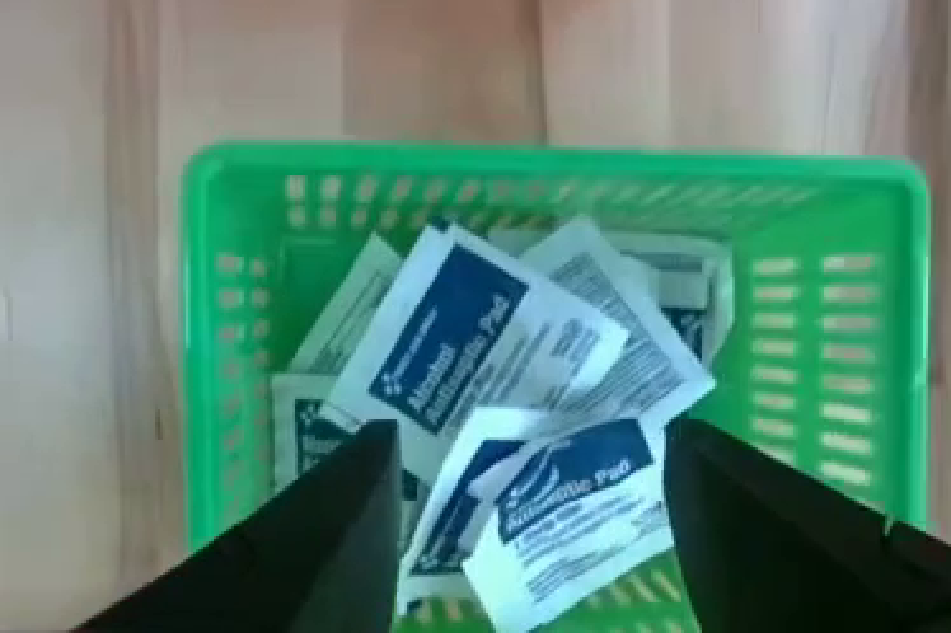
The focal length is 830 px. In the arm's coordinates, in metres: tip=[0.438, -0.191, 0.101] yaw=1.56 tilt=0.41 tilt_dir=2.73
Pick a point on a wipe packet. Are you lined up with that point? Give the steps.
Wipe packet: at (486, 336)
Going straight down, the gripper lands at: (474, 423)
Error right in the image ≈ 0.004 m
Error up in the image ≈ 0.017 m
Image right, in the arm's axes = (cos(yaw), sin(yaw)) = (cos(1.56), sin(1.56)) = (0.011, 1.000)
Image up, in the arm's axes = (-sin(yaw), cos(yaw)) = (-1.000, 0.011)
Move = error right · image right + error up · image up = 0.004 · (0.011, 1.000) + 0.017 · (-1.000, 0.011) = (-0.017, 0.004) m
Goal = tip + move = (0.438, -0.191) + (-0.017, 0.004) = (0.421, -0.187) m
Length of the move = √((-0.017)² + 0.004²) = 0.017 m
Lined up (within 0.02 m)? 0.017 < 0.02, so yes
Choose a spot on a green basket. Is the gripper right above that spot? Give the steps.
Green basket: at (820, 217)
Going straight down, the gripper lands at: (474, 423)
Error right in the image ≈ 0.085 m
Error up in the image ≈ 0.046 m
Image right, in the arm's axes = (cos(yaw), sin(yaw)) = (cos(1.56), sin(1.56)) = (0.011, 1.000)
Image up, in the arm's axes = (-sin(yaw), cos(yaw)) = (-1.000, 0.011)
Move = error right · image right + error up · image up = 0.085 · (0.011, 1.000) + 0.046 · (-1.000, 0.011) = (-0.045, 0.086) m
Goal = tip + move = (0.438, -0.191) + (-0.045, 0.086) = (0.393, -0.105) m
Length of the move = √((-0.045)² + 0.086²) = 0.097 m
Lined up (within 0.02 m)? 0.097 ≥ 0.02, so no
